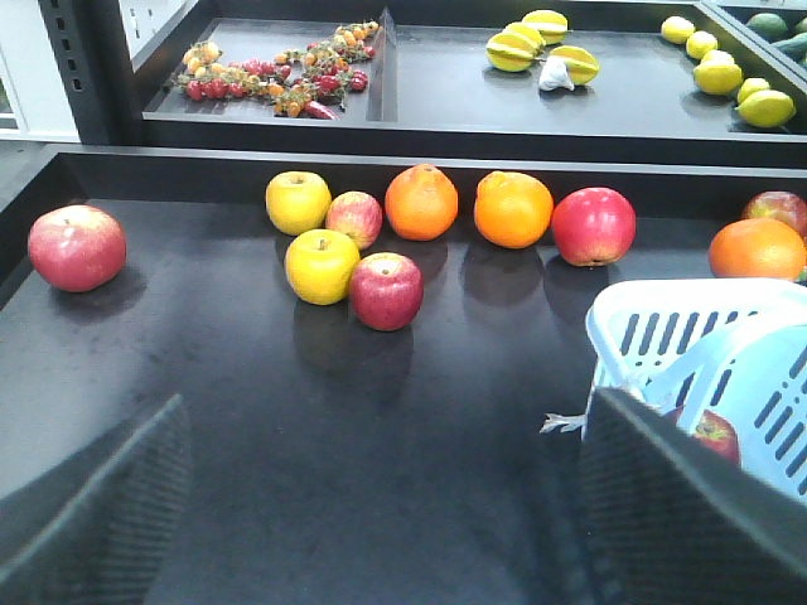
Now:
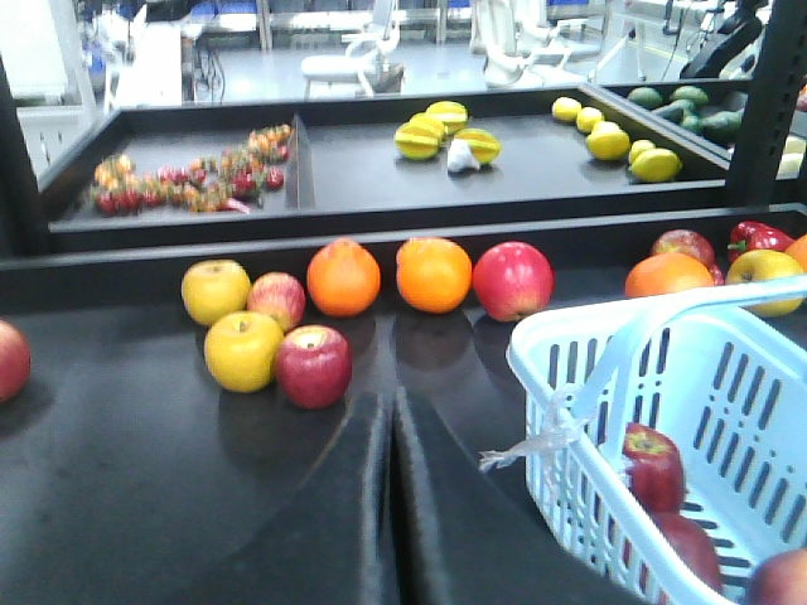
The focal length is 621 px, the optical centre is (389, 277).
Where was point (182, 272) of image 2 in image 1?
[266, 178]
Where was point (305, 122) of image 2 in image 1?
[394, 19]
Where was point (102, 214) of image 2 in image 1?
[190, 102]
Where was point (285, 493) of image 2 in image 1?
[351, 407]
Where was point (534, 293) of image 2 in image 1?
[614, 242]
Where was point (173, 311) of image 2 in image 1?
[255, 214]
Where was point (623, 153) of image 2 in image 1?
[732, 89]
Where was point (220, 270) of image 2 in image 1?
[302, 181]
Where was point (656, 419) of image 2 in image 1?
[720, 395]
